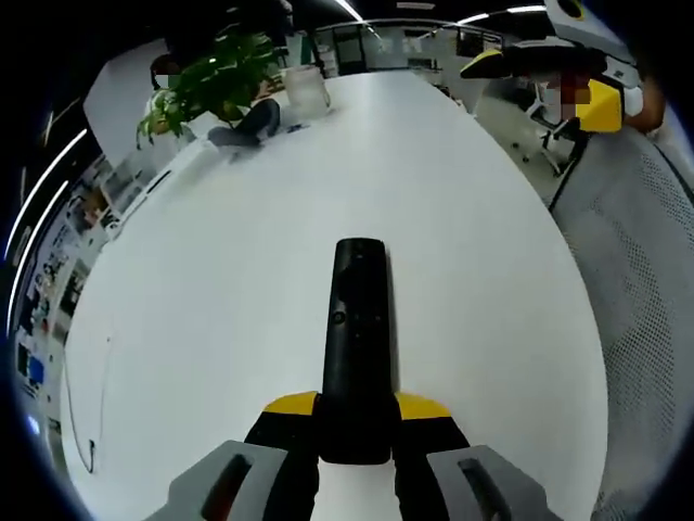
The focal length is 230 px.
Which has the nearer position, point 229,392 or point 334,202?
point 229,392

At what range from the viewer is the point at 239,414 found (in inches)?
5.21

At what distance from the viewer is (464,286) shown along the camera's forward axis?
0.163 metres

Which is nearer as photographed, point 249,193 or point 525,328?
point 525,328

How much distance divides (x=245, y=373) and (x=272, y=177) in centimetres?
26.5

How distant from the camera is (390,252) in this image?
0.621 ft

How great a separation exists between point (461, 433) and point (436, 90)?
0.795 m

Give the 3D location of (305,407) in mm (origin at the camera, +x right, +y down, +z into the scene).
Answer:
(-23, 56, 87)

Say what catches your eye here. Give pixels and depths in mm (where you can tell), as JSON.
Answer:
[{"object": "potted green plant", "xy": [211, 81]}, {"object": "white table", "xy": [217, 304], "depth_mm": 188}, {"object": "thin cable", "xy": [75, 431]}, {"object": "long black remote control", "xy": [357, 337], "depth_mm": 125}, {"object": "clear jar", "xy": [306, 85]}]

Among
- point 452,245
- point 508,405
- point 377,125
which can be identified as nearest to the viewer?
point 508,405

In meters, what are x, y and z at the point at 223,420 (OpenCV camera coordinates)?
(-0.104, 0.109, 0.130)

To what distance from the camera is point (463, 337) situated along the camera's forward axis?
0.142 metres

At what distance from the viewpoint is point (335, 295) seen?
0.142 m

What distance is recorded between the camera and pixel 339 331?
0.420 ft

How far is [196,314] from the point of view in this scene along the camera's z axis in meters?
0.186

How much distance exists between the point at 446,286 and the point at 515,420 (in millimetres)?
114

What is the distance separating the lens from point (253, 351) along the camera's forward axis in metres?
0.159

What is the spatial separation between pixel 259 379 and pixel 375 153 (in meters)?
0.299
